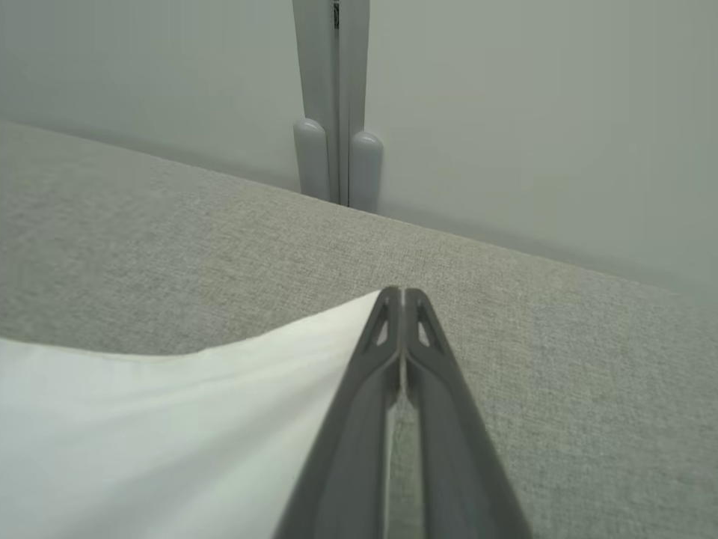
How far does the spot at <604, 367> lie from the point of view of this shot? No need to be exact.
approx. 15 centimetres

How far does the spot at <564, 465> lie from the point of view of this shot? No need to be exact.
approx. 12 centimetres

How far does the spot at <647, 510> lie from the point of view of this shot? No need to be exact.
approx. 12 centimetres

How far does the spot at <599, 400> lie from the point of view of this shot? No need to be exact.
approx. 14 centimetres

